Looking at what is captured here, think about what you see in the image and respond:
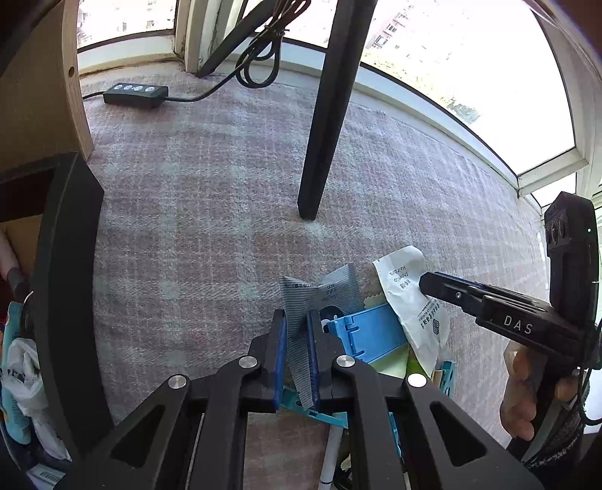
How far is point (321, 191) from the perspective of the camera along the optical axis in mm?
144

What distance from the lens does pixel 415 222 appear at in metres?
0.202

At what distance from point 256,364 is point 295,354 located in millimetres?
49

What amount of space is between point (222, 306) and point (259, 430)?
0.084 m

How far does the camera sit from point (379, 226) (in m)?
0.182

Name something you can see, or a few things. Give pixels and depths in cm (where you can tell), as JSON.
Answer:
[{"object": "blue plastic holder", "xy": [373, 336], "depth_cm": 14.3}, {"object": "black container", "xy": [64, 302]}]

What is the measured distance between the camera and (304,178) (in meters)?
0.139

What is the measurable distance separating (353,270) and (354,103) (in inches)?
7.68

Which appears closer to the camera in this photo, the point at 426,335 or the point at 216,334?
the point at 216,334

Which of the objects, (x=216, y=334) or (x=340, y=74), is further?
(x=216, y=334)

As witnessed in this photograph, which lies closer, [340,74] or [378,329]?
[340,74]

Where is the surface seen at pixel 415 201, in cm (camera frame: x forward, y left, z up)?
(21.0, -12.1, 5.5)

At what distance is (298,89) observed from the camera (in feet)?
0.629

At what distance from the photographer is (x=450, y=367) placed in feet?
0.552

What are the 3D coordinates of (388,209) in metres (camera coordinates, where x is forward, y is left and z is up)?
(0.191, -0.081, 0.041)

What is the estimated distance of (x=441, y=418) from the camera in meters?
0.048

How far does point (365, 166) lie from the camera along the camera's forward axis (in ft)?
0.637

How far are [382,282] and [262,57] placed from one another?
176 millimetres
